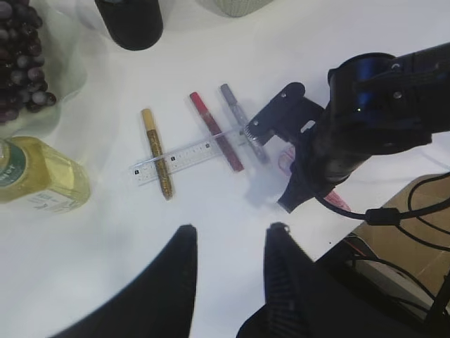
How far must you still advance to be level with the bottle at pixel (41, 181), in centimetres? About 19.8 cm, forward only.
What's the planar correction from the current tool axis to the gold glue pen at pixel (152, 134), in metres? Go 0.105 m to the left and 0.067 m down.
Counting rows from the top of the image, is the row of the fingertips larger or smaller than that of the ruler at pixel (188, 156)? The row number is larger for the fingertips.
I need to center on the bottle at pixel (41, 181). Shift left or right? Left, no doubt.
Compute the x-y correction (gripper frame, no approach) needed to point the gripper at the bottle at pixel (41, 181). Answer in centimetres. To line the gripper up with the bottle at pixel (41, 181) in its own frame, it should move 17.8 cm to the left and 6.7 cm down.
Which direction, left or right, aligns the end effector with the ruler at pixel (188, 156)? left
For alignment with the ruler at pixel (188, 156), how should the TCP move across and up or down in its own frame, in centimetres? To center the ruler at pixel (188, 156) on the tool axis, the gripper moves 5.6 cm to the left and 9.6 cm down.
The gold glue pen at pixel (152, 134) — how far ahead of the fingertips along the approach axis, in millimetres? 350 mm more.
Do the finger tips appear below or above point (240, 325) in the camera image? The finger tips appear above point (240, 325) in the camera image.
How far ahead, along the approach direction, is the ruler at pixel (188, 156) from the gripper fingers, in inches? Approx. 13.4 in.
